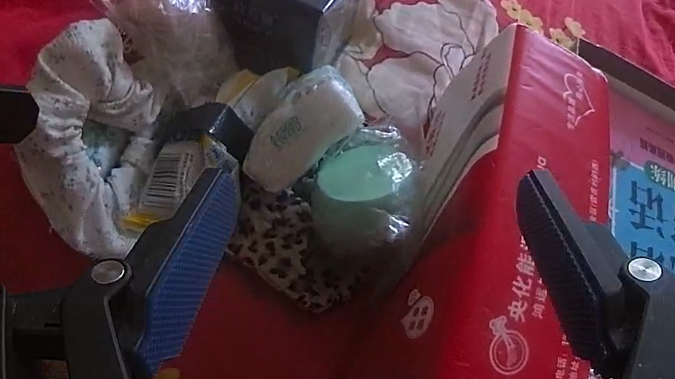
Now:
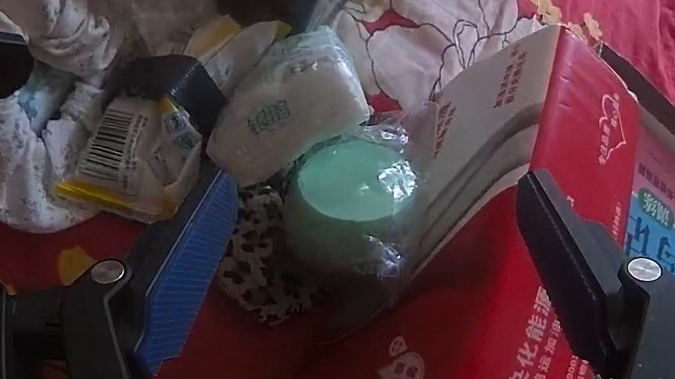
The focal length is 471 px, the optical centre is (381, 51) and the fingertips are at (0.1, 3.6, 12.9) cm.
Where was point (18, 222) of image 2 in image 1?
[95, 250]
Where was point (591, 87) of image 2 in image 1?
[551, 70]
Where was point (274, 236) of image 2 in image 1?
[307, 234]
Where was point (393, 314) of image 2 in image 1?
[408, 276]
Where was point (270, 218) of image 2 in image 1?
[303, 221]
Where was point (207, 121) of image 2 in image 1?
[241, 150]
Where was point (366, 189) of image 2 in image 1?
[370, 175]
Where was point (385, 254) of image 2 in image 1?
[391, 221]
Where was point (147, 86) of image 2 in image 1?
[188, 131]
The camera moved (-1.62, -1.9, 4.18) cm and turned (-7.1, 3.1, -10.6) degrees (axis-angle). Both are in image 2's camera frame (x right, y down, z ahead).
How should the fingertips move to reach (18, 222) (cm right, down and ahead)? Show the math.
In image 1: (95, 250)
Lens distortion: too large to triangulate
Estimated depth ≈ 11.9 cm
Right of the camera ≈ -12.6 cm
Down from the camera ≈ 6.0 cm
Offset = (right, down, depth) - fingertips = (-12.6, 6.0, 11.9) - (0.1, 3.6, 12.9) = (-12.7, 2.4, -1.0) cm
Would closing now pinch that exact spot? no
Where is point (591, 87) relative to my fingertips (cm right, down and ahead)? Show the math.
In image 1: (551, 70)
Lens distortion: too large to triangulate
Estimated depth ≈ 17.8 cm
Right of the camera ≈ 8.6 cm
Down from the camera ≈ 1.5 cm
Offset = (right, down, depth) - fingertips = (8.6, 1.5, 17.8) - (0.1, 3.6, 12.9) = (8.5, -2.1, 4.9) cm
Would closing now pinch that exact spot? no
